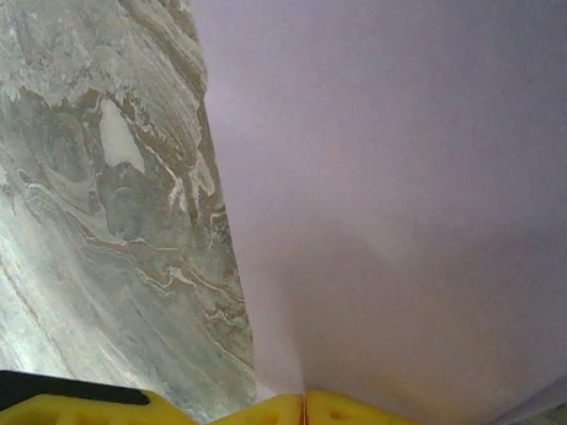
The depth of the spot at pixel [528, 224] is 53 mm.
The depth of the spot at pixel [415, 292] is 68 mm.
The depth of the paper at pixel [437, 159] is 59 mm.
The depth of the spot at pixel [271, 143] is 81 mm.
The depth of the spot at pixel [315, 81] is 70 mm.
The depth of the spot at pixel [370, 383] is 79 mm.
